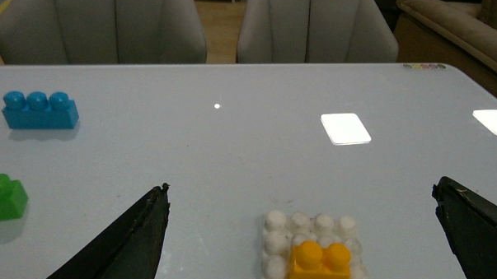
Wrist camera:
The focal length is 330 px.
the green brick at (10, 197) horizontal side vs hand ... left
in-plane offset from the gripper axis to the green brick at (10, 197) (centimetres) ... left by 31, down by 21
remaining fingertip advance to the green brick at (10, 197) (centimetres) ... 21
